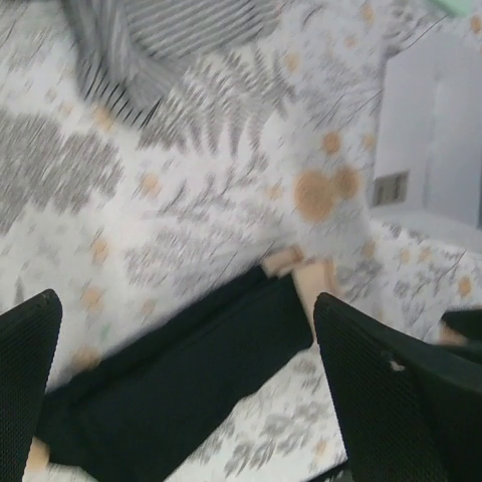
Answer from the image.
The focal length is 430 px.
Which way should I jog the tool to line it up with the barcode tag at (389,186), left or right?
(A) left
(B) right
(B)
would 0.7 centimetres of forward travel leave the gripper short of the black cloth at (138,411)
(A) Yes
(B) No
(A)
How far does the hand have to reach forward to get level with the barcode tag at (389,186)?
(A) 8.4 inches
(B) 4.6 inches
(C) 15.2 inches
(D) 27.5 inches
(A)
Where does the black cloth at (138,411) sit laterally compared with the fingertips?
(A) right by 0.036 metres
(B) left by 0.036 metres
(B)
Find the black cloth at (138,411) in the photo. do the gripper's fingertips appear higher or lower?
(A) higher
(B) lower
(A)
